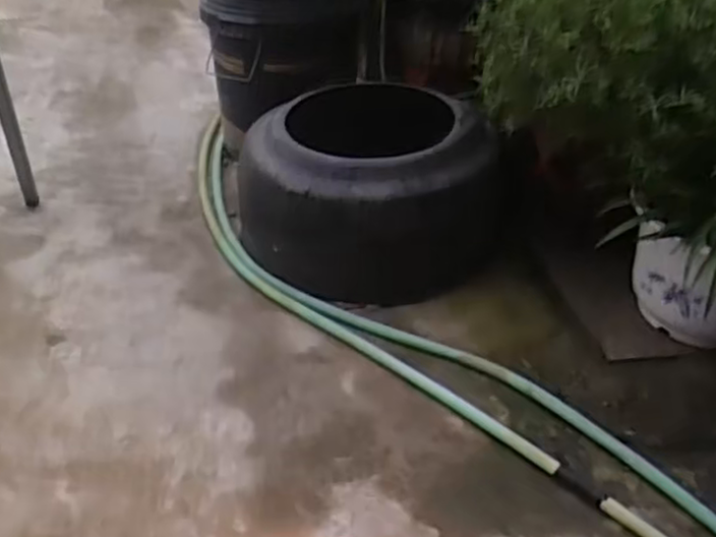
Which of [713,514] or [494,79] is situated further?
[494,79]

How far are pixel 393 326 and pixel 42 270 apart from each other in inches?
26.04

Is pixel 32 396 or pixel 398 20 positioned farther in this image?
pixel 398 20

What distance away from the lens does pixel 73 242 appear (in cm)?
147.8

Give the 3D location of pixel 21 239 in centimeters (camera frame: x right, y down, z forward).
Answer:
(-65.6, -5.7, 145.2)

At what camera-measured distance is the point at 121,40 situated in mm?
2486

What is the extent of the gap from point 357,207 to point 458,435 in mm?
398

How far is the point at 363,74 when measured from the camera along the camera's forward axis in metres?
1.911

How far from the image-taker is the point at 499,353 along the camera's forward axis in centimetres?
121.2

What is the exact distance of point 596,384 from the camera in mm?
1183

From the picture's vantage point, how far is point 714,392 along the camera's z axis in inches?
43.09

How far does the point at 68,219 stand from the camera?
153.6 centimetres

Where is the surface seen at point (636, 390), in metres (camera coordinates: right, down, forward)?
(0.426, 0.186, 1.152)

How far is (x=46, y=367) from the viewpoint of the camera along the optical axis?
3.774 ft

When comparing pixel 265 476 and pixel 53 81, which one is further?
pixel 53 81

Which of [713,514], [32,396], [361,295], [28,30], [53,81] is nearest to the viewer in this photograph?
[713,514]

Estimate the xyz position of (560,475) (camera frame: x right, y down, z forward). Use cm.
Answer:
(28.0, 28.6, 103.8)

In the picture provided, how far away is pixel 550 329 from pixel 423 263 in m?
0.241

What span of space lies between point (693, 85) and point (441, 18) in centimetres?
69.4

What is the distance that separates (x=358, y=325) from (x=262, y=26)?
2.355ft

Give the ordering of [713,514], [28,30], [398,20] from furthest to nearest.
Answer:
[28,30] → [398,20] → [713,514]

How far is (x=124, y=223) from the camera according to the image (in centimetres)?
156.5

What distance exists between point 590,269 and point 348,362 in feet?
1.503
